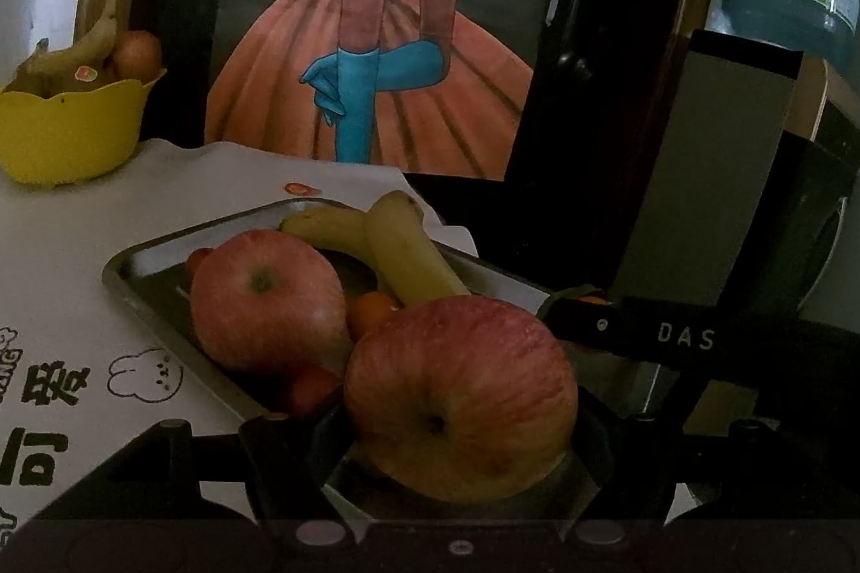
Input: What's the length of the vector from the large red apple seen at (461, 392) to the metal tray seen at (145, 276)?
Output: Straight line: 248 mm.
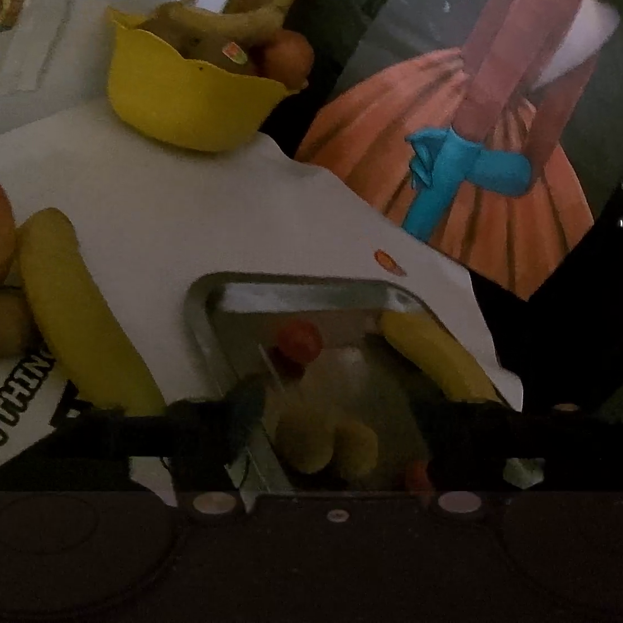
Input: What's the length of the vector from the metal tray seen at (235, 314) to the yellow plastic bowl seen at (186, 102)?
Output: Straight line: 200 mm.
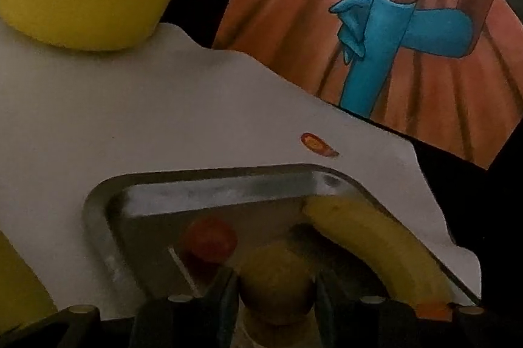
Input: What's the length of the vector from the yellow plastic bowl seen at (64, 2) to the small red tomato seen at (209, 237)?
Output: Straight line: 236 mm.
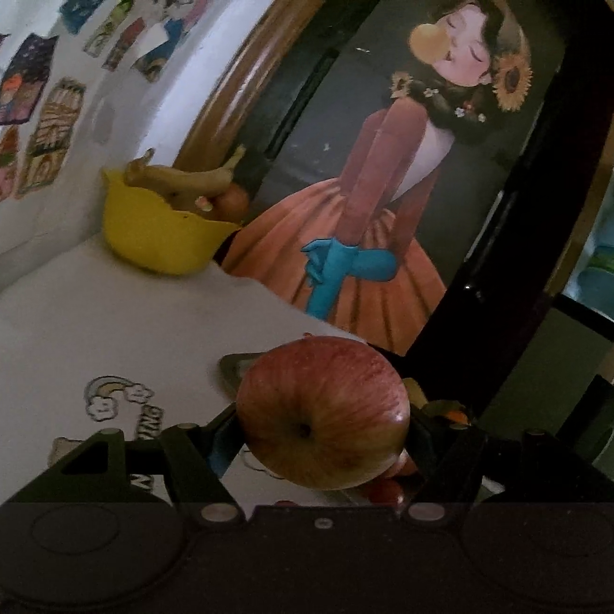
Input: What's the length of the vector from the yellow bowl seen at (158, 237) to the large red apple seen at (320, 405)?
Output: Straight line: 356 mm.
